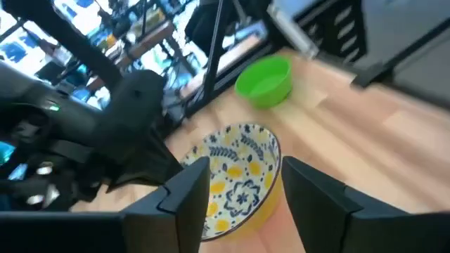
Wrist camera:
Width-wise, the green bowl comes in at 0.116 metres.
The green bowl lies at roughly 0.417 metres from the camera.
